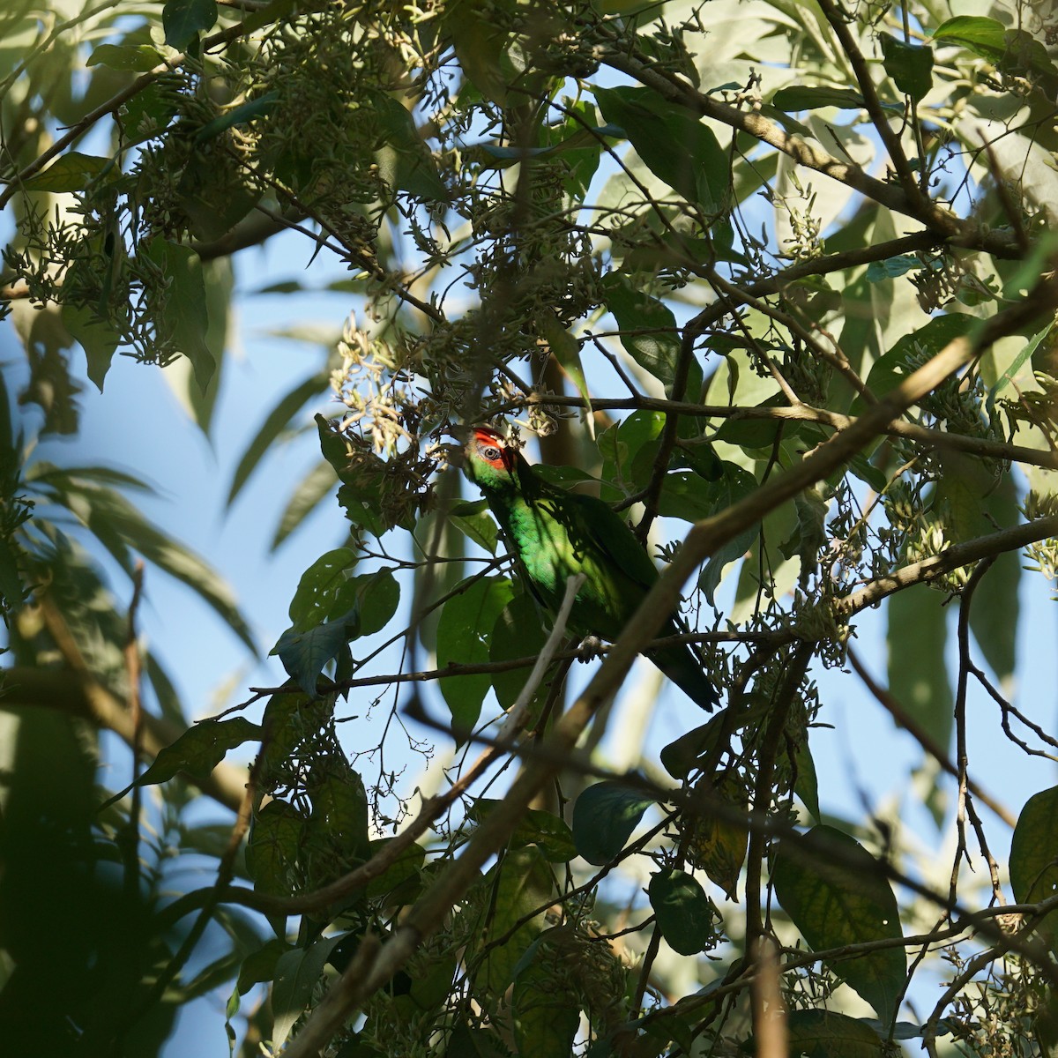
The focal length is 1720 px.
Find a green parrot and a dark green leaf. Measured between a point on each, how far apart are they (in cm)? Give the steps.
Green parrot: at (576, 549), depth ≈ 79.0 cm
Dark green leaf: at (843, 911), depth ≈ 60.5 cm
Difference in the image plane ≈ 15.3 cm
Depth difference = 79.0 - 60.5 = 18.5 cm
Total distance = √(difference in the image plane² + depth difference²) = √(15.3² + 18.5²) = 24.0 cm
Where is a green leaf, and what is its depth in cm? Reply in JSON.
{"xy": [1000, 588], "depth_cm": 84.0}
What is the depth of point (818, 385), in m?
0.628
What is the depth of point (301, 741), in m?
0.627
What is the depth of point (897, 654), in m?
0.946
